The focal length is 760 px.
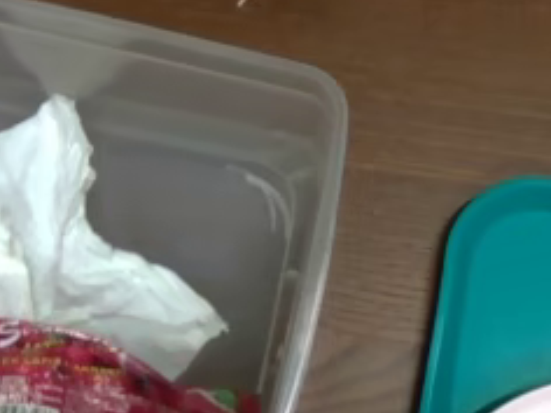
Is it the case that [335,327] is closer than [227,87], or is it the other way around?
[227,87]

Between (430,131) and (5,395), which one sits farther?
(430,131)

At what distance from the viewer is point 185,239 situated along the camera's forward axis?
0.389 meters

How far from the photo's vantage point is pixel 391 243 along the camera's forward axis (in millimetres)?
387

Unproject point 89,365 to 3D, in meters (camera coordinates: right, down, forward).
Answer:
(-0.079, 0.070, 0.345)

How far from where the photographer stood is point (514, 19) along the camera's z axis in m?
0.418

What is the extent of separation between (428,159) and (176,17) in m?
0.154

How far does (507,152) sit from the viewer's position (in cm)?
39.6

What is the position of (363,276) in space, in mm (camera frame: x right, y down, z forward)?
(45, 35, 383)

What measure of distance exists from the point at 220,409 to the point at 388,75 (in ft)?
0.642

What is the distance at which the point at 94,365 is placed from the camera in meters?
0.345

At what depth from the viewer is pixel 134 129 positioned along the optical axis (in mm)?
399

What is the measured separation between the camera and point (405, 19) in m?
0.421

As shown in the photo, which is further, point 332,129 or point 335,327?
point 335,327

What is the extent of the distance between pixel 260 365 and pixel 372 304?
2.48 inches

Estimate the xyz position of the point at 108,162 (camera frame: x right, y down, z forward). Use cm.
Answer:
(-8.0, -2.1, 40.1)

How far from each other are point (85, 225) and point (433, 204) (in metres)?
0.169

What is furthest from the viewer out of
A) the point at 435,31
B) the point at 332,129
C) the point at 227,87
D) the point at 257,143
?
the point at 435,31

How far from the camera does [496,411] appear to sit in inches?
13.46

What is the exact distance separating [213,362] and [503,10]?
0.247 meters

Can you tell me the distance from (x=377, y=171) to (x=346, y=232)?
0.120ft

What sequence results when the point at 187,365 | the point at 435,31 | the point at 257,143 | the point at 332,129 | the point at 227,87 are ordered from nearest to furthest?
the point at 332,129 < the point at 227,87 < the point at 187,365 < the point at 257,143 < the point at 435,31

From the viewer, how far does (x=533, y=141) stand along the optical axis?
15.65 inches
